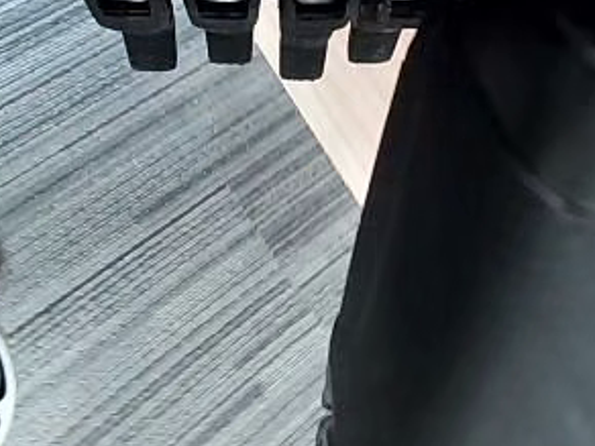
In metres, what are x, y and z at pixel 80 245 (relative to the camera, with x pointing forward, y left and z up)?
(0.600, 0.217, -0.022)

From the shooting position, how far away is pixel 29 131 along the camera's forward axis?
583 millimetres

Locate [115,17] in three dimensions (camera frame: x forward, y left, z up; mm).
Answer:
(101, 31, 36)

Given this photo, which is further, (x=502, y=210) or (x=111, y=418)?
(x=111, y=418)

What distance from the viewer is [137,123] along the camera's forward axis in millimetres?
625

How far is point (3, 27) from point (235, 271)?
344mm

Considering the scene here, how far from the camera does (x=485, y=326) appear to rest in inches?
2.25

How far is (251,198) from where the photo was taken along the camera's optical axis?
0.672 m

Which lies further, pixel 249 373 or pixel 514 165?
pixel 249 373

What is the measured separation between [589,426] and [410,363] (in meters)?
0.016

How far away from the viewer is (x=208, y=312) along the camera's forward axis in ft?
2.136

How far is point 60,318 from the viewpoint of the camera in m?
0.592

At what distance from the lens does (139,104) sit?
62.6cm

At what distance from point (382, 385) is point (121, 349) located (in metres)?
0.587

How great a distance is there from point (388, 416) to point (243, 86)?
0.633 m

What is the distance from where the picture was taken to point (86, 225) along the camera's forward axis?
1.978 ft

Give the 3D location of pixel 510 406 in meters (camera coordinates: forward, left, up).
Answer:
(0.060, -0.020, -0.017)

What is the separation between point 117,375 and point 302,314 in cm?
20.7

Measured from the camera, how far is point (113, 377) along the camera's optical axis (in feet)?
2.004

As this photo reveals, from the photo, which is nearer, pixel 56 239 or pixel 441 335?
pixel 441 335

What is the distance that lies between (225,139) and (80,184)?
161mm
